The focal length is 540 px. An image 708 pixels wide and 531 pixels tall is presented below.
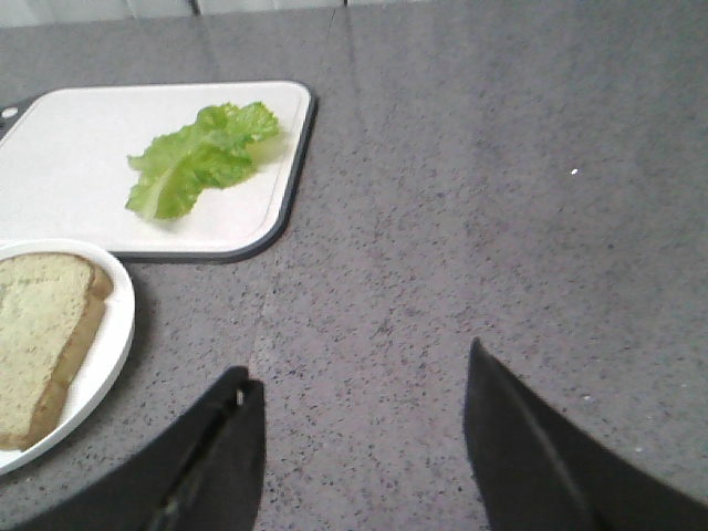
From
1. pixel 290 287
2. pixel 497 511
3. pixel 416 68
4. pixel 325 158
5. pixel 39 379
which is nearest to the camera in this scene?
pixel 497 511

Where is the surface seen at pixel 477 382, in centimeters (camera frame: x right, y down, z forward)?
(2.4, 2.4, 10.3)

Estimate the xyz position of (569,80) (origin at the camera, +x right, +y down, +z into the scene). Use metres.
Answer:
(0.203, -0.160, 0.510)

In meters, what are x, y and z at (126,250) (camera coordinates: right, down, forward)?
(-0.168, -0.002, 0.412)

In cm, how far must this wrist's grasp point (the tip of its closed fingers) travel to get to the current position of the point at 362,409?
20.6

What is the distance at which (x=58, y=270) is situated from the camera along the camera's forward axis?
382 millimetres

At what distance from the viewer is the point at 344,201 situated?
433mm

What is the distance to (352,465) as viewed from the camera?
29.4 cm

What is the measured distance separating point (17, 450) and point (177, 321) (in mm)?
114

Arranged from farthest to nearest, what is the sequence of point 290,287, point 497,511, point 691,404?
point 290,287 > point 691,404 > point 497,511

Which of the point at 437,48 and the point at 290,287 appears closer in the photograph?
the point at 290,287

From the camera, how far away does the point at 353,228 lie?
0.412 metres

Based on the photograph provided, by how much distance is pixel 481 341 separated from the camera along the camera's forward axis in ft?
1.100

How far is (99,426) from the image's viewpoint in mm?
325

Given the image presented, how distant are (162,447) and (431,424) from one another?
0.244 metres

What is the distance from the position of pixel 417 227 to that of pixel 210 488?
13.23 inches

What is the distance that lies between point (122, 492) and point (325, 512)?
0.768 ft

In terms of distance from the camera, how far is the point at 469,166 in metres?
0.445

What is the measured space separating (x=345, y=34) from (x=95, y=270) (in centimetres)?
39.0

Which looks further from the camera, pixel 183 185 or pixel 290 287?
pixel 183 185

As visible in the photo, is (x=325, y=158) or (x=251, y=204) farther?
(x=325, y=158)

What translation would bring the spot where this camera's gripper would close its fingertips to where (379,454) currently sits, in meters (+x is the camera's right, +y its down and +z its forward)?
(0.013, 0.077, 0.180)

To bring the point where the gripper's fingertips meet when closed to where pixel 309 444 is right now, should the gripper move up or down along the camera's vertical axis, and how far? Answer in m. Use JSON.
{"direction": "down", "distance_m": 0.075}

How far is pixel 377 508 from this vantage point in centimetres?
27.9

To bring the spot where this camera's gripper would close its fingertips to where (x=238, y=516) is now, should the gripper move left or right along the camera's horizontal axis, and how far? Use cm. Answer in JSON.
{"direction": "left", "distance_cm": 2.3}

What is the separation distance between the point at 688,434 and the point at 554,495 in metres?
0.273

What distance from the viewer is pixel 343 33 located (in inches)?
24.45
